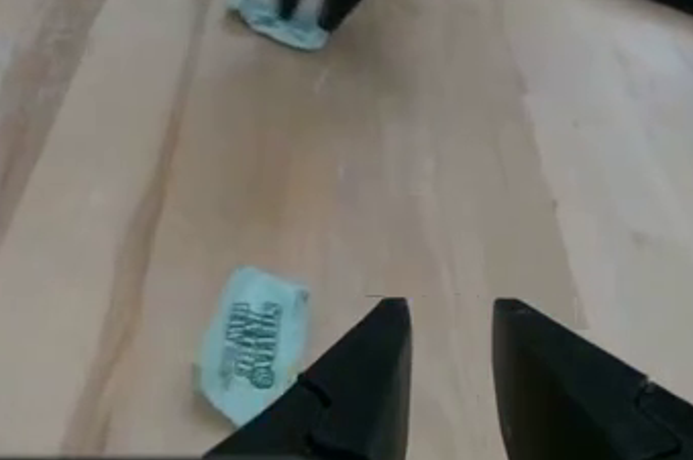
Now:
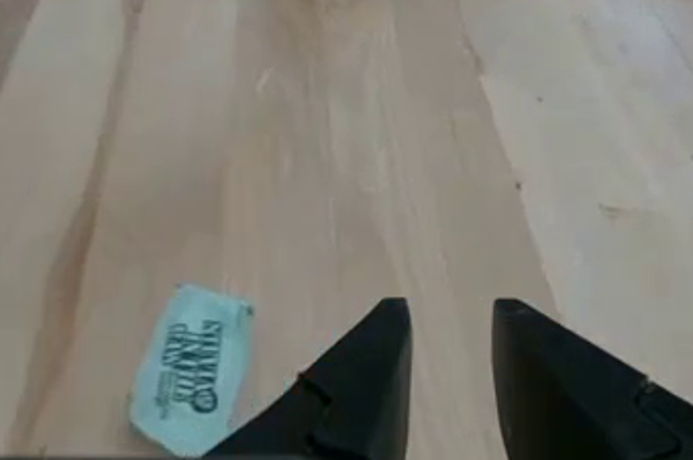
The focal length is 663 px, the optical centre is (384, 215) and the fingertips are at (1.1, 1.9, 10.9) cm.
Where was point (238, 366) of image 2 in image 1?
[294, 347]
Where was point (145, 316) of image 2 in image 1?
[210, 293]
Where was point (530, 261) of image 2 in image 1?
[564, 277]
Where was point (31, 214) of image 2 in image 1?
[106, 185]
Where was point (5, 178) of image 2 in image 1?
[83, 147]
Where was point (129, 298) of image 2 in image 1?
[195, 274]
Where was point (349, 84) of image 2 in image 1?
[401, 91]
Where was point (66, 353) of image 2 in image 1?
[136, 321]
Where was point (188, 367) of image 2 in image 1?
[249, 344]
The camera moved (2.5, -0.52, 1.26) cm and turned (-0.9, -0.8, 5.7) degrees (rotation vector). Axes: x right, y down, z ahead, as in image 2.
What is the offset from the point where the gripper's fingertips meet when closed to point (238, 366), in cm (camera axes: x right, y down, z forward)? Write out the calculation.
In image 1: (294, 347)
Lens distortion: small
With the camera's turn undone = (294, 347) rotated by (0.9, 0.8, -5.7) degrees = (317, 344)
Parallax in x = 317 - 238 = 79 px
Pixels from centre = 317 - 384 = -67 px
Depth = (focal length * move right - pixels from centre * move ahead) / parallax = (663 * 2.5 - (-67) * 1.26) / 79 = (1657.5 - (-84.42)) / 79 = 1741.92 / 79 = 22.0 cm
Right of the camera = (x - centre x) * depth / focal length = (238 - 384) * 22.0 / 663 = -4.8 cm
Down from the camera = (y - centre y) * depth / focal length = (366 - 215) * 22.0 / 663 = 5.0 cm
Offset = (right, down, depth) - fingertips = (-4.8, 5.0, 22.0) - (1.1, 1.9, 10.9) = (-5.9, 3.1, 11.1) cm
Between the fingers? no
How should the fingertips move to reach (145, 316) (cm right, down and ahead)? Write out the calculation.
In image 1: (210, 293)
Lens distortion: small
With the camera's turn undone = (210, 293) rotated by (0.9, 0.8, -5.7) degrees = (228, 299)
Parallax in x = 228 - 145 = 83 px
Pixels from centre = 228 - 384 = -156 px
Depth = (focal length * move right - pixels from centre * move ahead) / parallax = (663 * 2.5 - (-156) * 1.26) / 83 = (1657.5 - (-196.56)) / 83 = 1854.06 / 83 = 22.3 cm
Right of the camera = (x - centre x) * depth / focal length = (145 - 384) * 22.3 / 663 = -8.0 cm
Down from the camera = (y - centre y) * depth / focal length = (316 - 215) * 22.3 / 663 = 3.4 cm
Offset = (right, down, depth) - fingertips = (-8.0, 3.4, 22.3) - (1.1, 1.9, 10.9) = (-9.1, 1.5, 11.4) cm
Between the fingers? no
